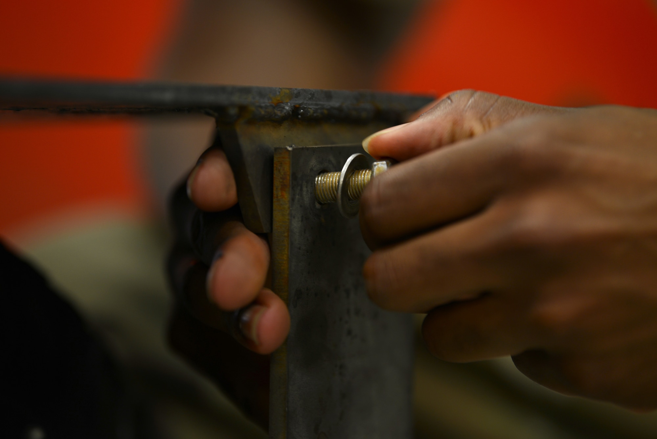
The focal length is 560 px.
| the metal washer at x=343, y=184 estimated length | 0.9 inches. |
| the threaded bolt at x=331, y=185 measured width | 0.4 inches. |
